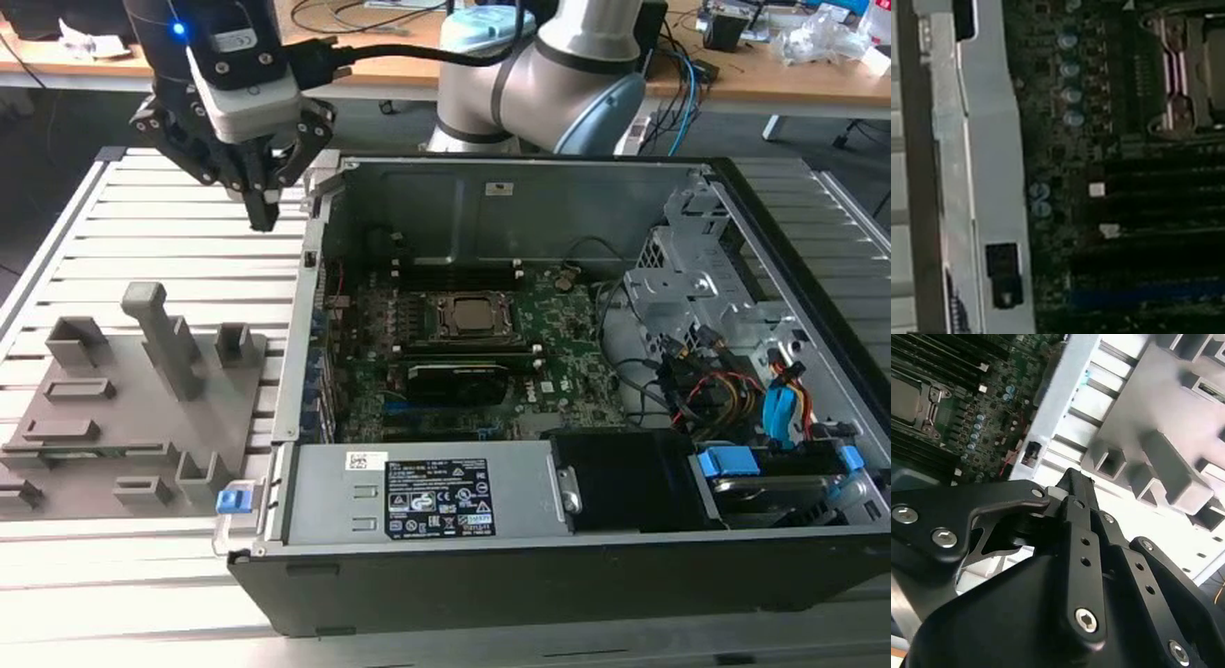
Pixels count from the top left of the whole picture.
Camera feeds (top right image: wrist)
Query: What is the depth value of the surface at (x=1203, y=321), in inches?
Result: 13.2 inches
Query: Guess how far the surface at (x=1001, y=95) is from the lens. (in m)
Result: 0.212 meters
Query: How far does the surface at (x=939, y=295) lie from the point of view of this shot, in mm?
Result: 357 millimeters
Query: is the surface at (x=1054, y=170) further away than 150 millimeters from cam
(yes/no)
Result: yes
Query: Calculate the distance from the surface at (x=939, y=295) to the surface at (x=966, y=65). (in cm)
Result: 17.4 centimeters
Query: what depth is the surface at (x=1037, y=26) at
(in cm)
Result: 36.1 centimeters
